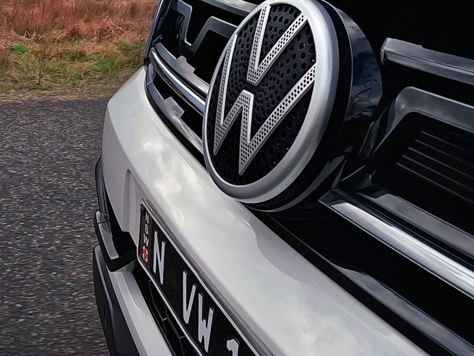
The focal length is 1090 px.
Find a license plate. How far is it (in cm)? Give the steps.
Position in the image: (187, 294)
Edges: (140, 208), (231, 355)
Span in pixels = sqrt((231 - 140)^2 + (355 - 208)^2) = 173 px
Physical span: about 17.5 cm
Distance = focal length * physical span / span in pixels = 1090 * 17.5 / 173 = 110.3 cm
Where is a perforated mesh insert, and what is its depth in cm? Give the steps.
Position in the image: (264, 95)
Edges: (237, 183), (291, 6)
Span in pixels = sqrt((291 - 237)^2 + (183 - 6)^2) = 185 px
Physical span: about 17.2 cm
Distance = focal length * physical span / span in pixels = 1090 * 17.2 / 185 = 101.3 cm
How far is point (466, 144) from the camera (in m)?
0.917
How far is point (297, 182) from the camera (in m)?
0.978
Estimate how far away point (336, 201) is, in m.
0.981
